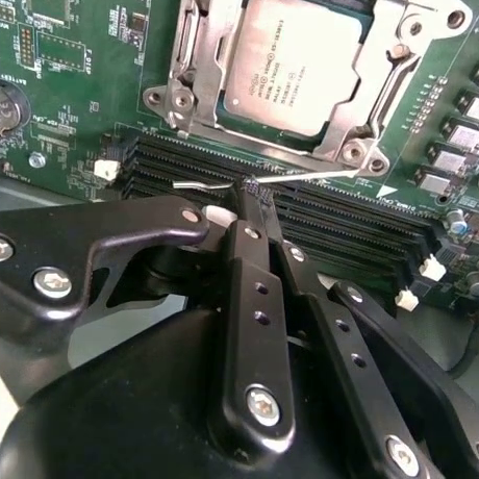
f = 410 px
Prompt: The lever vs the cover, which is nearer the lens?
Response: the cover

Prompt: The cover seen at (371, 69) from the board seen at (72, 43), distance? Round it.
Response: approximately 11 cm

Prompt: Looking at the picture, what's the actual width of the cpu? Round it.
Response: approximately 4 cm

